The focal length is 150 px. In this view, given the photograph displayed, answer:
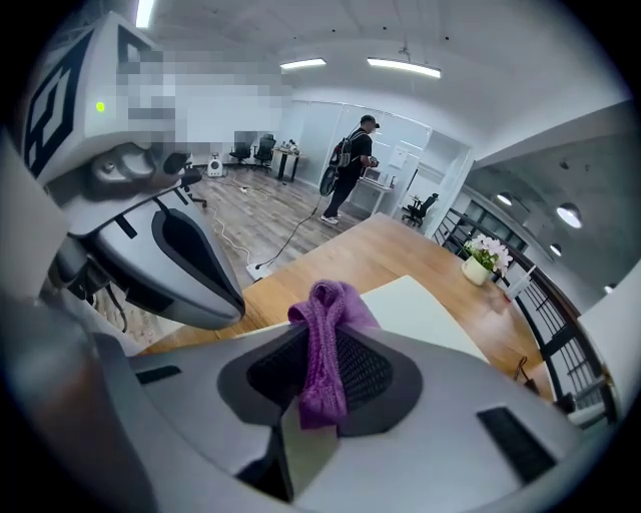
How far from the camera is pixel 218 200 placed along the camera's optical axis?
74.39 inches

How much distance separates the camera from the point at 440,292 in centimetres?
33.1

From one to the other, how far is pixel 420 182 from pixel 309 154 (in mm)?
3160

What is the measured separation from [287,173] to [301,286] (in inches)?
171.49

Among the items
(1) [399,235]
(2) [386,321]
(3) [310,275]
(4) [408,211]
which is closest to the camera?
(2) [386,321]

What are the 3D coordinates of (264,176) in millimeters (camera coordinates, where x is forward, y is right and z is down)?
(3478, -1497, -1882)

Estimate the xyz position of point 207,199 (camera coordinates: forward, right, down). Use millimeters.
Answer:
(1825, -1695, -741)

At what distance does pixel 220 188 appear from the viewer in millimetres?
2232

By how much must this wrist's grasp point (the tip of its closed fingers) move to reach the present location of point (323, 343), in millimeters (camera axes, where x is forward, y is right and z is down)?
(-14, 7, 10)

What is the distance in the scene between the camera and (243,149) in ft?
10.98

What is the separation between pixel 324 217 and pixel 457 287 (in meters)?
2.10

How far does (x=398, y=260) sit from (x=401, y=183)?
327.4cm

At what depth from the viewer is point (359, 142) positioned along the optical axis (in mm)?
1658

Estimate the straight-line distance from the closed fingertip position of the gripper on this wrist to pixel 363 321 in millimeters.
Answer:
37

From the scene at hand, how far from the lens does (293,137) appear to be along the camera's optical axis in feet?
11.63

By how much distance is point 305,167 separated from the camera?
3.71m

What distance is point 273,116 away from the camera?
3.39 m

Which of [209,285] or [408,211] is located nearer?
[209,285]

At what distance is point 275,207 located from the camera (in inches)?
86.61

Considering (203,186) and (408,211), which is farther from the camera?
(408,211)

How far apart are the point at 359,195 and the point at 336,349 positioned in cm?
354.1

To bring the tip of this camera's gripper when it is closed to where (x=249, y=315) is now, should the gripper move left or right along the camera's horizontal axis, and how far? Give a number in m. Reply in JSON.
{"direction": "left", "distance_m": 0.085}

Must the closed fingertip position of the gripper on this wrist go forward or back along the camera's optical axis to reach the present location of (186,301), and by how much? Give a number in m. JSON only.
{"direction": "back", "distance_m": 0.046}

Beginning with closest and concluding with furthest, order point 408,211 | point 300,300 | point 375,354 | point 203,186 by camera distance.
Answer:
1. point 375,354
2. point 300,300
3. point 203,186
4. point 408,211

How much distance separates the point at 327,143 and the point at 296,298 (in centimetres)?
407.8

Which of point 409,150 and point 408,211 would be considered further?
point 408,211

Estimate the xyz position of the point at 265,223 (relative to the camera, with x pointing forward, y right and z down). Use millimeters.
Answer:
(1762, -706, -326)
